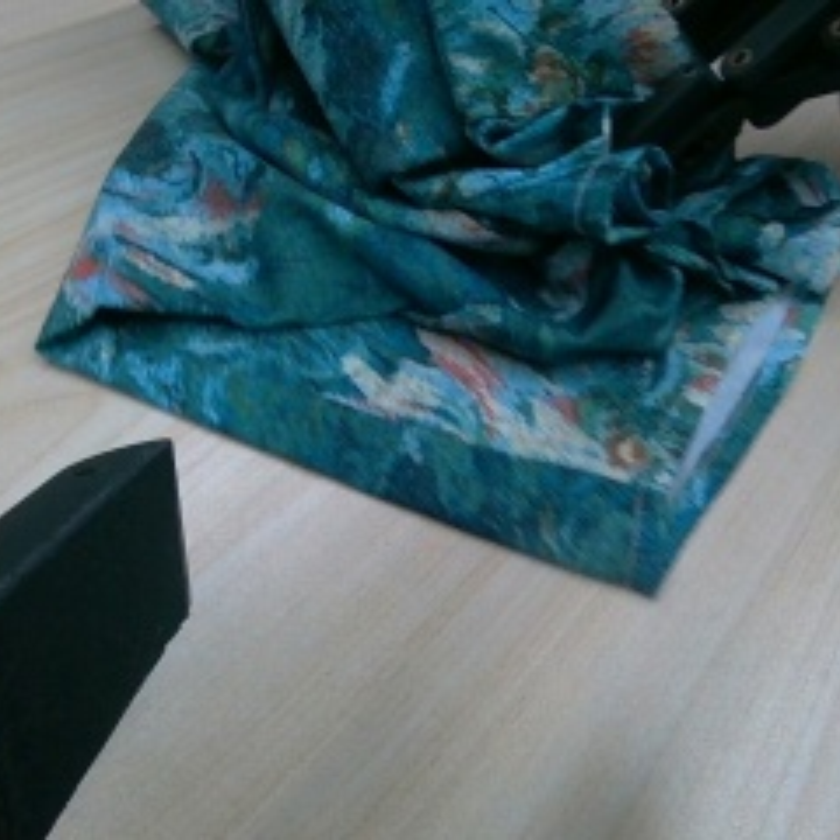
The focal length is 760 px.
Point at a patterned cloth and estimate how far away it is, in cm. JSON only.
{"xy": [460, 299], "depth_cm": 18.0}
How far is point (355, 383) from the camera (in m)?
0.170
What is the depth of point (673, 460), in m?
0.169
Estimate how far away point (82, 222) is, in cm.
19.0
